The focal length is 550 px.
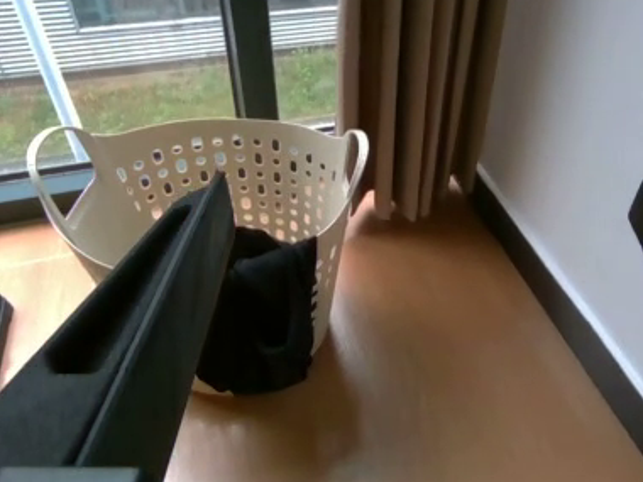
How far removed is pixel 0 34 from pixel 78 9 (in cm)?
14.8

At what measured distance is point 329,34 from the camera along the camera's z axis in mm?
1188

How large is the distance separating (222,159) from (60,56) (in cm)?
42.9

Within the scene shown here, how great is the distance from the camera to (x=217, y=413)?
901mm

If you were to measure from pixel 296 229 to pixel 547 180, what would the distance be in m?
0.479

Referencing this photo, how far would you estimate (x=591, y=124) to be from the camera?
82.8 centimetres

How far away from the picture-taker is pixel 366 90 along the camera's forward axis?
1.007m

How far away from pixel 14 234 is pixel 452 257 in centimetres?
91.4

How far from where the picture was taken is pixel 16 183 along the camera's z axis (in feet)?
4.101

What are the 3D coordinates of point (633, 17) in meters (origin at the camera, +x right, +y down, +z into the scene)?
(0.435, -0.312, 0.703)

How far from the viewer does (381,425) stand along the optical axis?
2.848 ft

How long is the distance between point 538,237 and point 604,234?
19.6 centimetres

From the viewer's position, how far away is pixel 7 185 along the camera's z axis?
1245 millimetres

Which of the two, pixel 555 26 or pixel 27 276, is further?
pixel 27 276

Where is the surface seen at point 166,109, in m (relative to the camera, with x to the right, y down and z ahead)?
(-0.337, -0.295, 1.263)

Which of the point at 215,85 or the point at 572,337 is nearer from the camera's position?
the point at 572,337

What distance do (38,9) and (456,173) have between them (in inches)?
34.99

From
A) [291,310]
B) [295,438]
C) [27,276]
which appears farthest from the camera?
[27,276]

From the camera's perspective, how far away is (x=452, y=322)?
1017 mm

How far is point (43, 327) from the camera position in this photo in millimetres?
1038

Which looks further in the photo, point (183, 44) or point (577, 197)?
point (183, 44)

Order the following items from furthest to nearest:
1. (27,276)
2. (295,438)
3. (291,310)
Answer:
(27,276)
(295,438)
(291,310)

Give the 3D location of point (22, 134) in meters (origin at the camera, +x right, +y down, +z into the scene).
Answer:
(-0.618, -0.225, 1.225)
